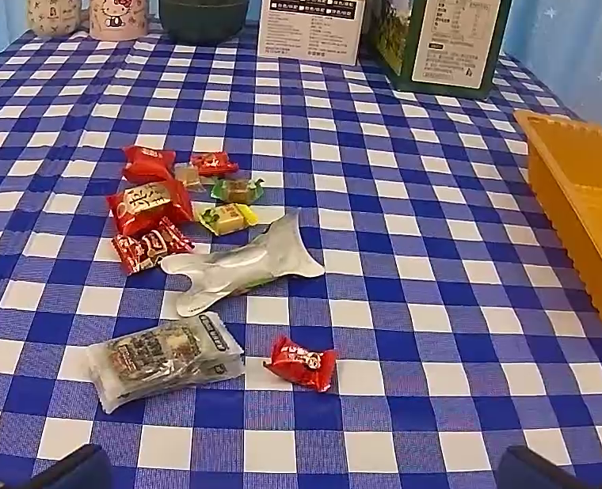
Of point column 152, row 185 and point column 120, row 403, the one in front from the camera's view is point column 120, row 403.
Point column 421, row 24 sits 0.660 metres from the camera.
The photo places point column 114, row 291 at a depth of 0.383 metres.
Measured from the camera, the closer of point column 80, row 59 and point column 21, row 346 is point column 21, row 346.
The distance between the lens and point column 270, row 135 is 0.574 metres.
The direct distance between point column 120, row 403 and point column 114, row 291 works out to 0.102 metres.
